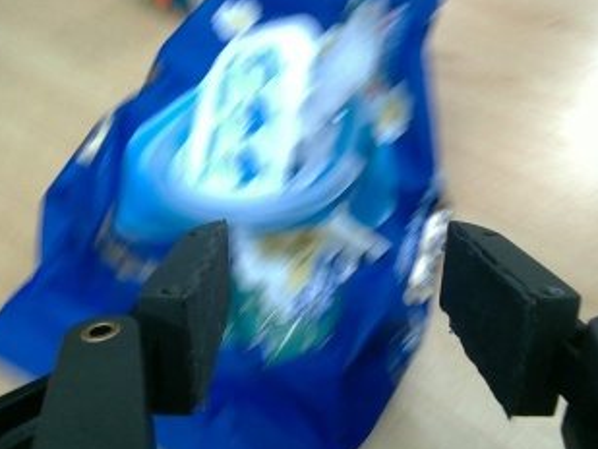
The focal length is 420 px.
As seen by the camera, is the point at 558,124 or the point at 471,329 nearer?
the point at 471,329

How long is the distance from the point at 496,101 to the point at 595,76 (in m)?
0.058

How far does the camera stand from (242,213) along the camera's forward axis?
0.140 m

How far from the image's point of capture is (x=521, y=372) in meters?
0.068

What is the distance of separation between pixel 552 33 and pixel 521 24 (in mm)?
19

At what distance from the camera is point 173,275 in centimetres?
7.3

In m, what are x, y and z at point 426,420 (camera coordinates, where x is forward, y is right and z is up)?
(0.139, 0.043, -0.065)

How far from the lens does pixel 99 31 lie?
0.286m

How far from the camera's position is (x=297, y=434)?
119 mm

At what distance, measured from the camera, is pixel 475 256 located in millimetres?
79

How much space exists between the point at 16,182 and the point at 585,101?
0.965ft

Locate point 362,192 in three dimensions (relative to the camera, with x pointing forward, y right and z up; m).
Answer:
(0.146, 0.022, 0.011)

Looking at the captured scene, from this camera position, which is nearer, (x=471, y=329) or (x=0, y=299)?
(x=471, y=329)

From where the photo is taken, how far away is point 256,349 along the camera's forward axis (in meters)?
0.136

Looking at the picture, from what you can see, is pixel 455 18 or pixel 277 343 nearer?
pixel 277 343

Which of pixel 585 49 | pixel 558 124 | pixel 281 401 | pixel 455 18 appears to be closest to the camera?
pixel 281 401

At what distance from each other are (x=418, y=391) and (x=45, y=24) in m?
0.334

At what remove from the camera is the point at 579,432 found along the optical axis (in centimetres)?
6.1

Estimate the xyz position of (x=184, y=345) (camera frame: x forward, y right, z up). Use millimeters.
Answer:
(68, -18, -20)

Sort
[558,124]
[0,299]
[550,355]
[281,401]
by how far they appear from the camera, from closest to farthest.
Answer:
[550,355] → [281,401] → [0,299] → [558,124]

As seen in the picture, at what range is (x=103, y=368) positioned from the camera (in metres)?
0.056

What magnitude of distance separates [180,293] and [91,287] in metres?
0.098

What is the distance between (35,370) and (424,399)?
0.428ft
